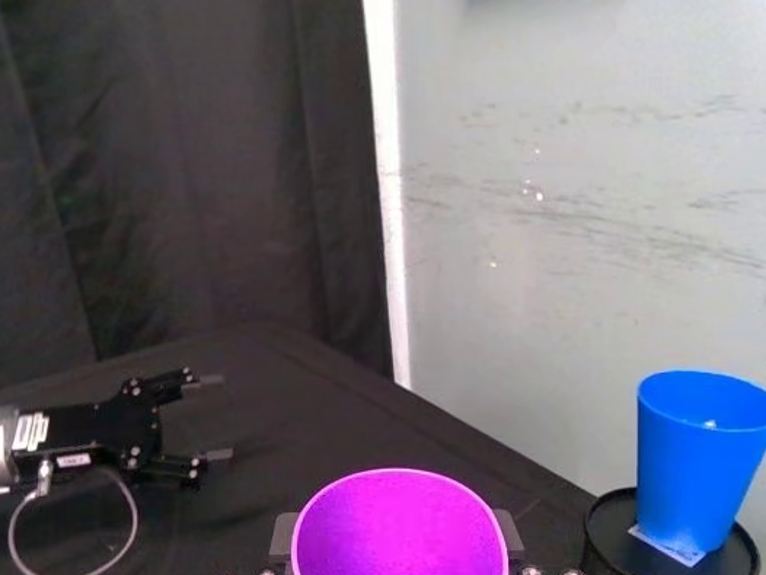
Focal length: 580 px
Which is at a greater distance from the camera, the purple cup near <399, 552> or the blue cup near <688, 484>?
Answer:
Looks like the blue cup.
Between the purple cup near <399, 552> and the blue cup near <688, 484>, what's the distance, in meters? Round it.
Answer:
I'd say 0.18 meters.
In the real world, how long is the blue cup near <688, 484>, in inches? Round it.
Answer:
Probably 4 inches.
